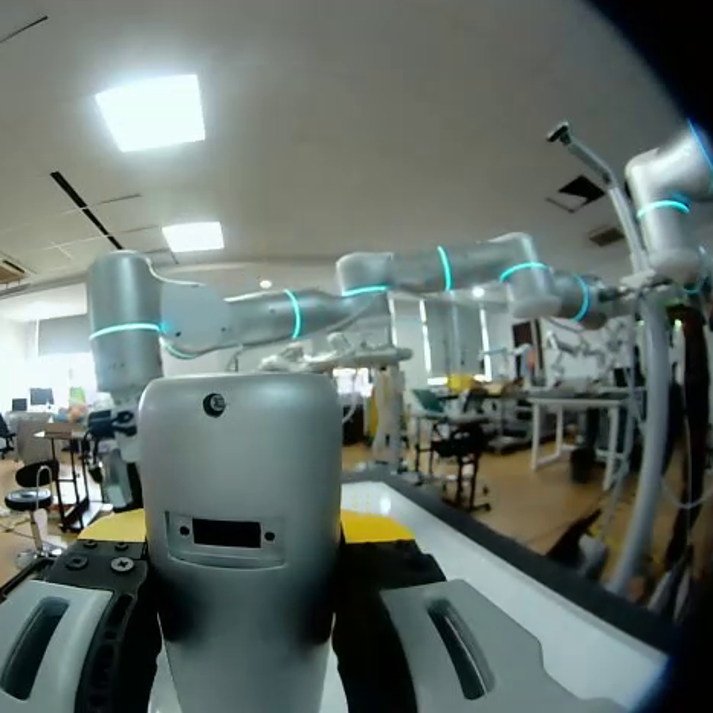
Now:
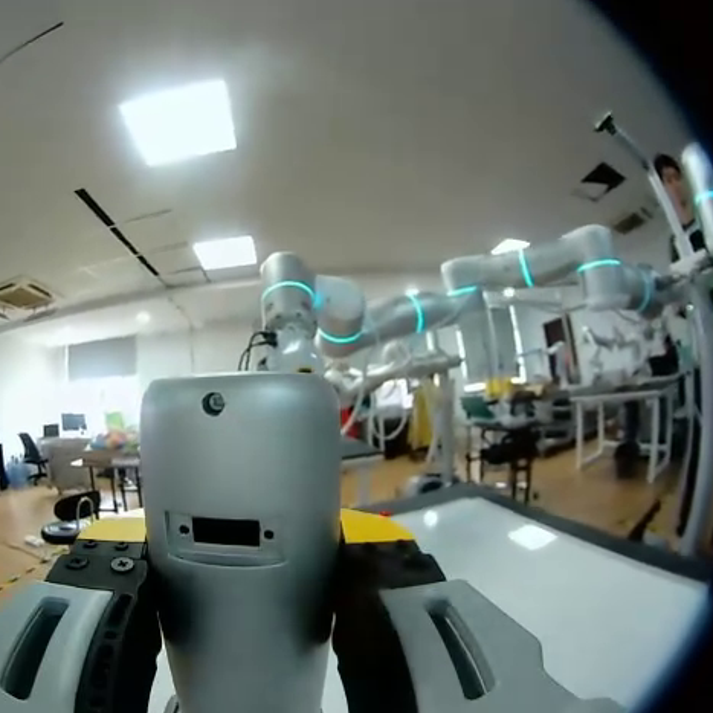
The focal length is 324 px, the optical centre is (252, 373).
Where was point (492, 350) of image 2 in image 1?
[454, 347]
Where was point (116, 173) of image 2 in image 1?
[90, 158]
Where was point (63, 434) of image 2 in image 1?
[31, 408]
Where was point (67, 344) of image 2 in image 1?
[38, 319]
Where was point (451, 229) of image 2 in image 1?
[419, 227]
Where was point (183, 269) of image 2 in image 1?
[153, 251]
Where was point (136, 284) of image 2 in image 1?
[106, 263]
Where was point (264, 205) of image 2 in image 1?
[232, 193]
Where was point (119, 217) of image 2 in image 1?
[92, 199]
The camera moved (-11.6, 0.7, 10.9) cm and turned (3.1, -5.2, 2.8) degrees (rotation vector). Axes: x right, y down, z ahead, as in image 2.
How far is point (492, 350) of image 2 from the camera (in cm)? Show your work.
Same point in image 1: (454, 347)
Lens distortion: too large to triangulate
Depth by eye ≈ 374.5 cm
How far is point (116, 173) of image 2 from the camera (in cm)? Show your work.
Same point in image 1: (90, 158)
Lens distortion: too large to triangulate
Depth by eye ≈ 177.3 cm
